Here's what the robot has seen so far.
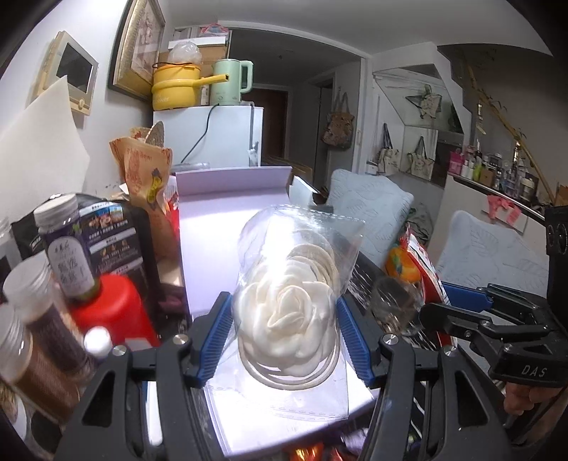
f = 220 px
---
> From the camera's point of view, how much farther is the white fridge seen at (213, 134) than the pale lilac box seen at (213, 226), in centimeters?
48.0
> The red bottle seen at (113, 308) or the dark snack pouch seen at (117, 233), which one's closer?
red bottle
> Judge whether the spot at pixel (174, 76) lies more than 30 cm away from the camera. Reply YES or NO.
YES.
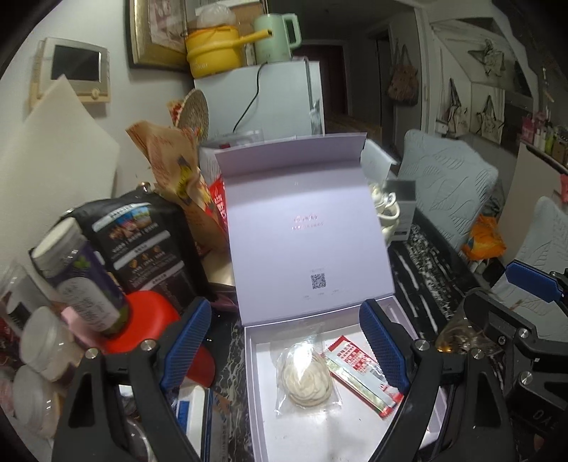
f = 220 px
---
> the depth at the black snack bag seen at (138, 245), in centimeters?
23.0
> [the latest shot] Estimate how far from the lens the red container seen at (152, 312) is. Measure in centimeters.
19.3
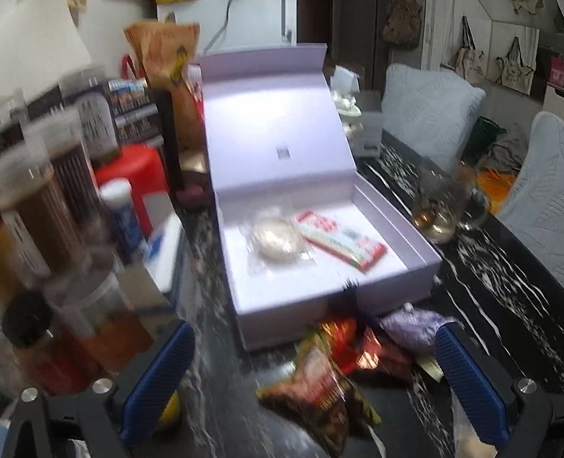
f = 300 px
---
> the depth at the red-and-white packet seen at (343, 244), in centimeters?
38.7
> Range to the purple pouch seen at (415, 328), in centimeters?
23.4
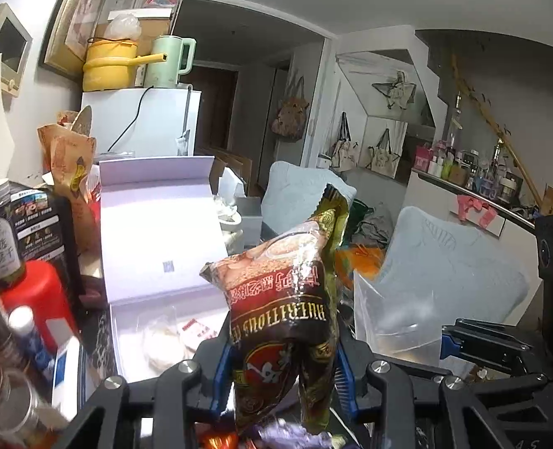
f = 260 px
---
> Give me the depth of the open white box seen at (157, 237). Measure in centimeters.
40.8
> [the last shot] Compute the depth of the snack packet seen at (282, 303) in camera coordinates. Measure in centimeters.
7.6
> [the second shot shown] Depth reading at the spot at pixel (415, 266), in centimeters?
39.8
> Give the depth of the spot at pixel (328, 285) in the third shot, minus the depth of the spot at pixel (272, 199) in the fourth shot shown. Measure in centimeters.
-69.2
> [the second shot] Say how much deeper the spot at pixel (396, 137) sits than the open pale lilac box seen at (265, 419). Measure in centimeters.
180.8
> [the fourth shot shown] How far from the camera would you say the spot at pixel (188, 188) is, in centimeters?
48.4
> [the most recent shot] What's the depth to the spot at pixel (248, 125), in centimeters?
350.0
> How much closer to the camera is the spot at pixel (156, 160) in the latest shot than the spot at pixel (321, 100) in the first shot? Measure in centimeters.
228.2
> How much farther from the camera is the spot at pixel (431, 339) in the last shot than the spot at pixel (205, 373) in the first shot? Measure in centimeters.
5.2
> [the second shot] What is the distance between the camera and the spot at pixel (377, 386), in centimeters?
22.3
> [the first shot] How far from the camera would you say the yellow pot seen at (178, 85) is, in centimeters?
66.4
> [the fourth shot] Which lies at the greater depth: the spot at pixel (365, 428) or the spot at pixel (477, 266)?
spot at pixel (477, 266)
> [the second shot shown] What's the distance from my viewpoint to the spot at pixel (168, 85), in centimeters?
58.9
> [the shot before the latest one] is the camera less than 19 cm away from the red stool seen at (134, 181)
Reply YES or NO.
NO.
